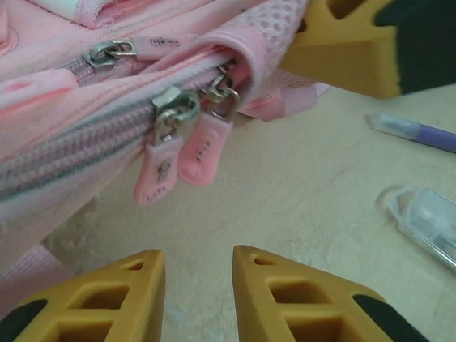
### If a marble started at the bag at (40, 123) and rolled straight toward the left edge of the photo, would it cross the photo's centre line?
no

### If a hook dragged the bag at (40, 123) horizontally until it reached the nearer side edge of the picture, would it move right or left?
left

